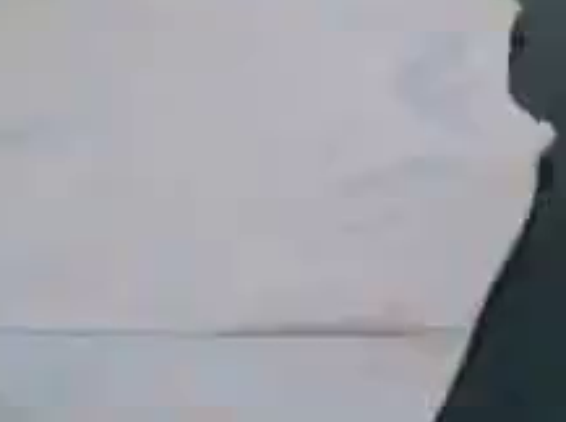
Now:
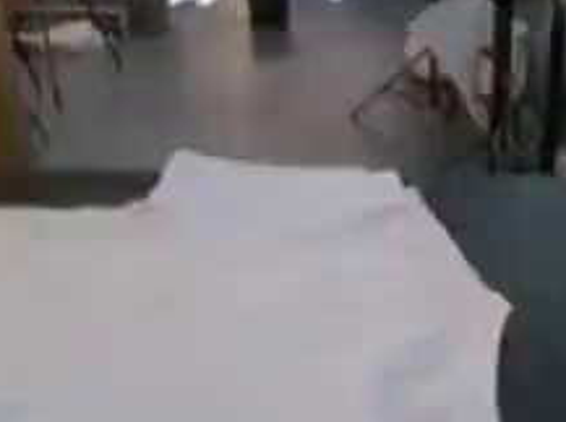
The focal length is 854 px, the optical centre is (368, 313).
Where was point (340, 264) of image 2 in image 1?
[332, 39]
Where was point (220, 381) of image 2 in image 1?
[214, 158]
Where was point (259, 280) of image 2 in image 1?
[247, 61]
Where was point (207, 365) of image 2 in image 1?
[199, 144]
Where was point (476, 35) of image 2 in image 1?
out of view
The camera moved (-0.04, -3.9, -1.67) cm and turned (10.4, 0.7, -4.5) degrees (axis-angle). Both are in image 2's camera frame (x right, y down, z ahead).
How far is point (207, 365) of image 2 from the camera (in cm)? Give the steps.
Match in image 1: (199, 144)
Lens distortion: small
Without the rotation = (199, 144) rotated by (-10.4, -0.7, 4.5) degrees = (199, 288)
Parallax in y = 288 − 365 = -77 px
Pixels from centre = 288 − 313 = -25 px
Depth = (focal length × move down − pixels from centre × move ahead) ÷ parallax = (854 × (-3.9) − (-25) × (-1.67)) ÷ (-77) = (-3330.6 − 41.75) ÷ (-77) = -3372.35 ÷ (-77) = 43.8 cm
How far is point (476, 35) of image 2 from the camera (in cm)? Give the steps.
Match in image 1: out of view, so can't triangulate
Depth by eye ≈ 334.6 cm
